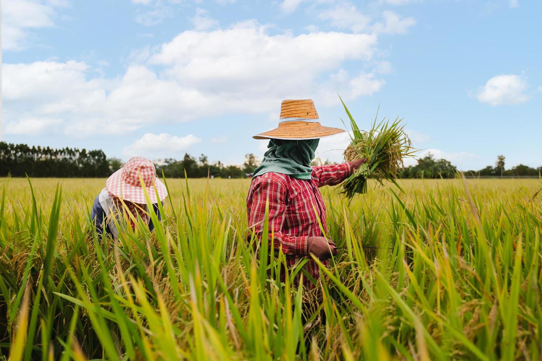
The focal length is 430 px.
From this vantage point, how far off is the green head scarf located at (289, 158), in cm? 193.6 cm.
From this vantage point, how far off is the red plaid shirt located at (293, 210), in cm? 187.6 cm.
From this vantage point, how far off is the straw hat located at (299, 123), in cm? 197.1 cm.
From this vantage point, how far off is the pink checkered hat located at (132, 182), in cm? 238.4 cm.
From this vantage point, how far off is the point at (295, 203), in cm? 186.7 cm.
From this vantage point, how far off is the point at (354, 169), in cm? 213.6 cm.
